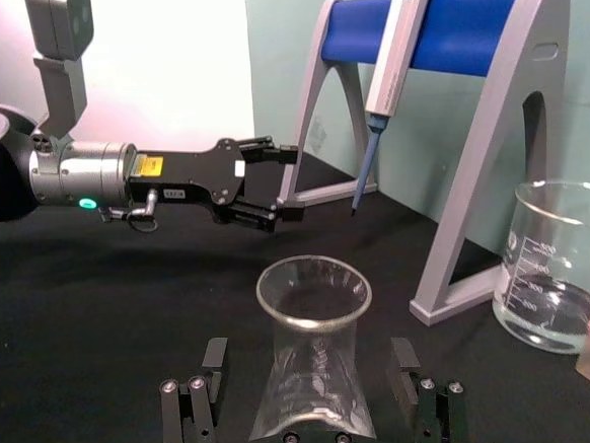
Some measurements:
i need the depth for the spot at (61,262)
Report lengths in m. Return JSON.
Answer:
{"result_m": 0.459}
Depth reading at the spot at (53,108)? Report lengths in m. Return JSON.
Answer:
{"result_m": 0.279}
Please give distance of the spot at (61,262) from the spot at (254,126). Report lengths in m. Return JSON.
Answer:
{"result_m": 0.730}
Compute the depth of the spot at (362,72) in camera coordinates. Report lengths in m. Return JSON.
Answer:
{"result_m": 0.573}
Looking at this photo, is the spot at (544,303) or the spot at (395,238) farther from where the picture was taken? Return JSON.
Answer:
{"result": "spot at (395,238)"}
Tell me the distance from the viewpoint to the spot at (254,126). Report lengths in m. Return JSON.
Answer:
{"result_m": 1.100}
